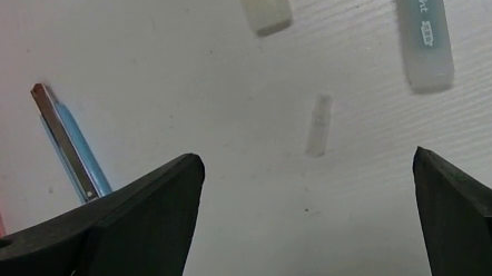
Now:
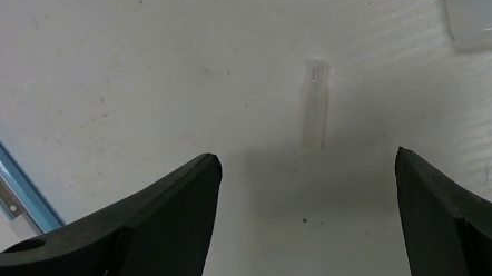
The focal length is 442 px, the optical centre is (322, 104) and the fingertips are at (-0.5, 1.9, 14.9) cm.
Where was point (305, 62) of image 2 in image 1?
[317, 95]
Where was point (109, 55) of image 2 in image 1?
[182, 85]
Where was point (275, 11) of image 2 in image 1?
[300, 62]
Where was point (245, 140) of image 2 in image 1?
[269, 148]
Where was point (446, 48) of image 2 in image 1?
[406, 90]
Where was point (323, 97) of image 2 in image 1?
[326, 119]
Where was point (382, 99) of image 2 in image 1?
[365, 122]
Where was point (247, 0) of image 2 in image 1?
[282, 54]
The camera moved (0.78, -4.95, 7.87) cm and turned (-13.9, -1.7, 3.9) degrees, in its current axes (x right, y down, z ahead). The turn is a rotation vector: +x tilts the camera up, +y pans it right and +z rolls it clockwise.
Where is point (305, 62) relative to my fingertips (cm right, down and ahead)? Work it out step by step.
In image 1: (317, 95)
Lens distortion: small
With the camera's turn undone = (317, 95) rotated by (13.9, 1.7, -3.9) degrees = (326, -15)
Parallax in y = -15 - 62 = -77 px
Pixels from centre = -15 - 104 = -119 px
Depth = (focal length · move down - pixels from centre · move ahead) / parallax = (442 · (-4.95) - (-119) · 7.87) / (-77) = (-2187.9 - (-936.53)) / (-77) = -1251.37 / (-77) = 16.3 cm
Right of the camera = (x - centre x) · depth / focal length = (305 - 322) · 16.3 / 442 = -0.6 cm
Down from the camera = (y - centre y) · depth / focal length = (62 - 104) · 16.3 / 442 = -1.5 cm
Offset = (right, down, depth) - fingertips = (-0.6, -1.5, 16.3) - (-0.5, 1.9, 14.9) = (-0.1, -3.4, 1.4) cm
Between the fingers? no
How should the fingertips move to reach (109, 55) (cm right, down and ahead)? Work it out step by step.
In image 1: (182, 85)
Lens distortion: small
With the camera's turn undone = (182, 85) rotated by (13.9, 1.7, -3.9) degrees = (187, -15)
Parallax in x = 187 - 109 = 78 px
Pixels from centre = 187 - 322 = -135 px
Depth = (focal length · move right - pixels from centre · move ahead) / parallax = (442 · 0.78 - (-135) · 7.87) / 78 = (344.76 - (-1062.45)) / 78 = 1407.21 / 78 = 18.0 cm
Right of the camera = (x - centre x) · depth / focal length = (109 - 322) · 18.0 / 442 = -8.7 cm
Down from the camera = (y - centre y) · depth / focal length = (55 - 104) · 18.0 / 442 = -2.0 cm
Offset = (right, down, depth) - fingertips = (-8.7, -2.0, 18.0) - (-0.5, 1.9, 14.9) = (-8.2, -3.9, 3.1) cm
Between the fingers? no
